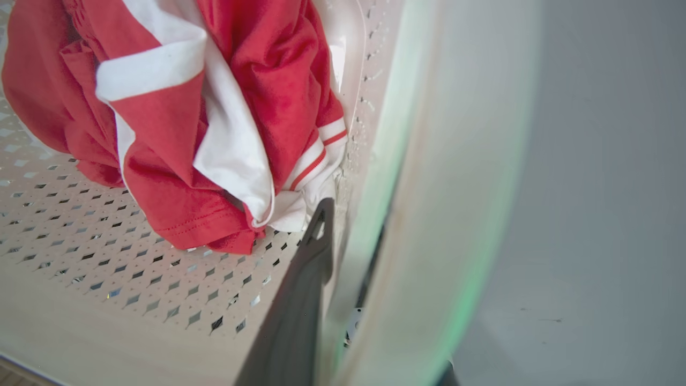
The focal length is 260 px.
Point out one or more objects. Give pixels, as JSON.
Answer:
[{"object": "white handle", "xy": [445, 188]}]

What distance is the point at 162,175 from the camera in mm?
144

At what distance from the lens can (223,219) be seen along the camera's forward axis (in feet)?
0.51

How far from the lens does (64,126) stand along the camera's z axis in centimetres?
17.2

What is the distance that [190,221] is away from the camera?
153 millimetres

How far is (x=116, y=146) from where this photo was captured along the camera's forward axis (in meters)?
0.16

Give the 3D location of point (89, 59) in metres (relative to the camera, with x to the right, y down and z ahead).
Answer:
(-0.139, -0.073, 0.137)

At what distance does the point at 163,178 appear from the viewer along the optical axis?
5.65 inches

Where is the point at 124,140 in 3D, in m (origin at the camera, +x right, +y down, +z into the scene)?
(-0.123, -0.029, 0.145)

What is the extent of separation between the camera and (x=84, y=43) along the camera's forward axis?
0.454 ft

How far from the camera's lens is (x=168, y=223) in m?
0.15
